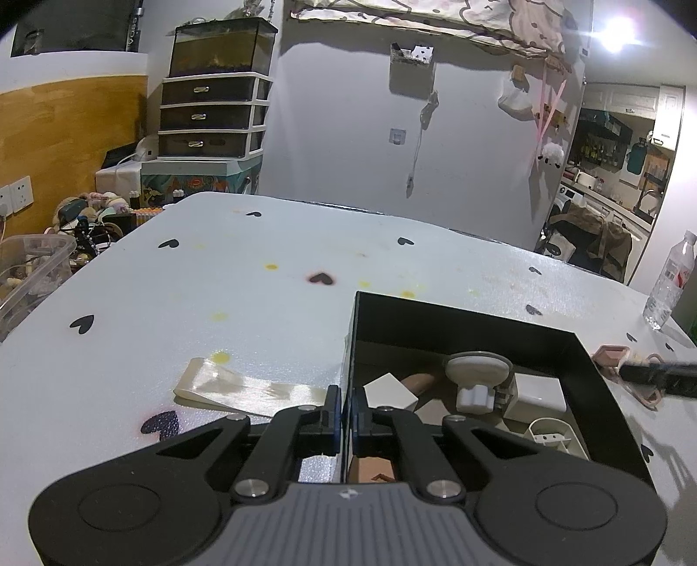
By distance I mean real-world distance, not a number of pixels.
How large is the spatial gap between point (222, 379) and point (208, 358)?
3.3 cm

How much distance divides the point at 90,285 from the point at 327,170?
38.43 inches

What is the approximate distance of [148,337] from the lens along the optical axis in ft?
0.808

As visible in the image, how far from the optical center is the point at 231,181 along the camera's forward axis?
87.5cm

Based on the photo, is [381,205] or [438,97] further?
[381,205]

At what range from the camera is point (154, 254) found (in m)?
0.362

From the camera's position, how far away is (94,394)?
18.6 cm

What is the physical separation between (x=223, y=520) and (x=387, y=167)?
1.191 m

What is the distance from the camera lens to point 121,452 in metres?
0.159

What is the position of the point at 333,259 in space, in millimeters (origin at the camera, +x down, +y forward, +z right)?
(-75, 415, -19)

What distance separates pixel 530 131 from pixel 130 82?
4.966 feet

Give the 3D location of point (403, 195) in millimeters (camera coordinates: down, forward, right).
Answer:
(-450, 1126, 206)

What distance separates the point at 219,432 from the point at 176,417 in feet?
0.467

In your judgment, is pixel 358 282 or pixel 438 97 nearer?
pixel 358 282

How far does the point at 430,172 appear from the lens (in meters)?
1.068

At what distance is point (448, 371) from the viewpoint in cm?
23.2

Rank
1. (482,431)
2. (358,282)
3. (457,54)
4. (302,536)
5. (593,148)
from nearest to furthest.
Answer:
(302,536)
(482,431)
(358,282)
(457,54)
(593,148)

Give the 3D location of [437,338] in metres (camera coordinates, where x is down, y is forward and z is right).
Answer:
(0.016, 0.248, 0.070)

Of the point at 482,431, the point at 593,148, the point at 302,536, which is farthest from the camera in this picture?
the point at 593,148

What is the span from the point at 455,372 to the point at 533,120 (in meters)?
1.171

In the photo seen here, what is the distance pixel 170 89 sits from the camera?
0.727 meters

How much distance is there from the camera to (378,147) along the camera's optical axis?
3.400ft

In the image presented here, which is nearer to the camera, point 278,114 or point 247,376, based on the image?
point 247,376
